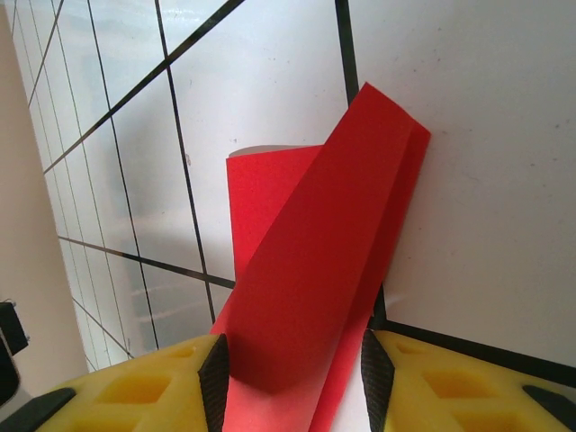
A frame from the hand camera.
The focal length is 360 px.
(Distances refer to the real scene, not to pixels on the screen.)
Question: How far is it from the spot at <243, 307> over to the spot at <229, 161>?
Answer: 5.9 centimeters.

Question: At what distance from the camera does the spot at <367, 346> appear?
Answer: 8.8 centimeters.

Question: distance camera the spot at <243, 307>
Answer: 9.5 centimeters.

